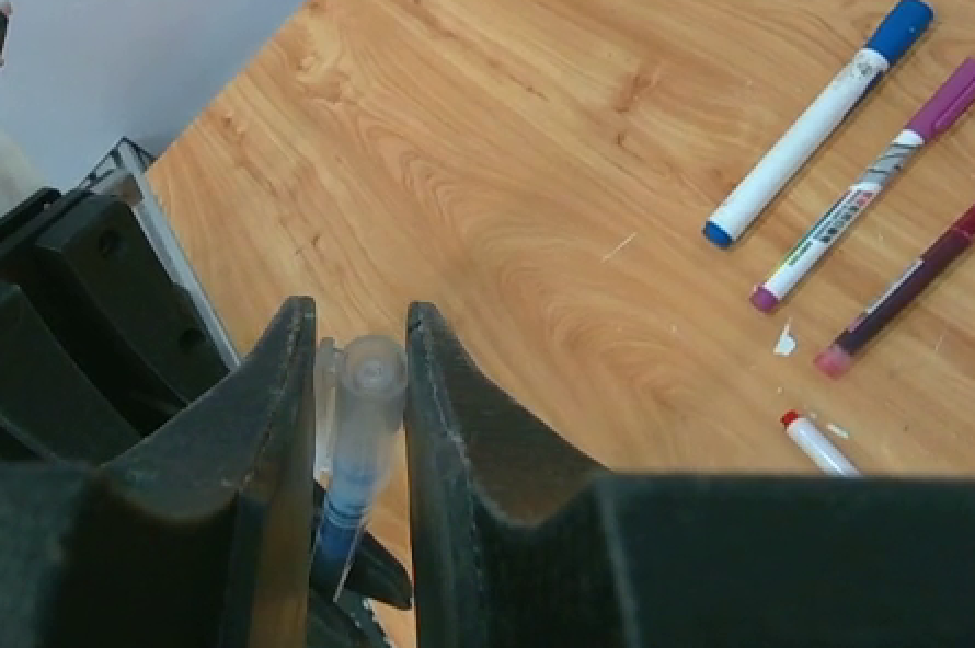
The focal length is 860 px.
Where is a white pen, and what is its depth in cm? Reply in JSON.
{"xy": [910, 16], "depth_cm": 38.4}
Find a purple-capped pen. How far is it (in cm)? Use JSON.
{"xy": [969, 82], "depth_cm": 35.9}
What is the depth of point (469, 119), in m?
0.54
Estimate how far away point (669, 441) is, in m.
0.37
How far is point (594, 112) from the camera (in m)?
0.48
